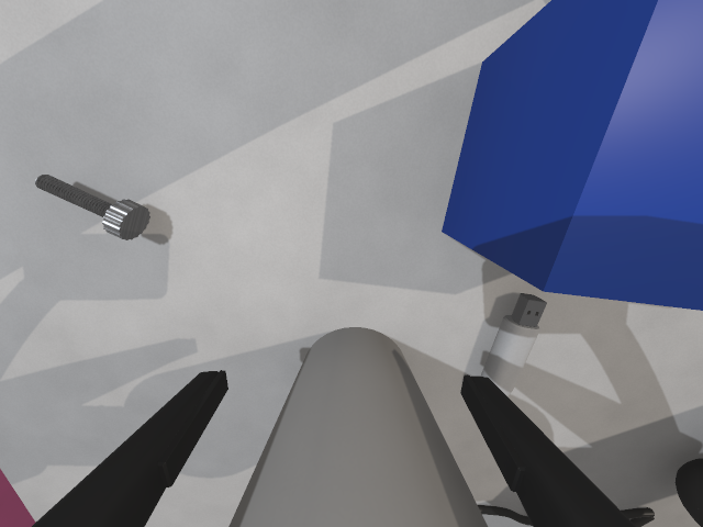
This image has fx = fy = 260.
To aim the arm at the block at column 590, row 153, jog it 0.042m right and 0.067m up.
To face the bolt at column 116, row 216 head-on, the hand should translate 0.080m left and 0.050m up.
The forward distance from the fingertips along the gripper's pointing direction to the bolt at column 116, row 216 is 0.023m.
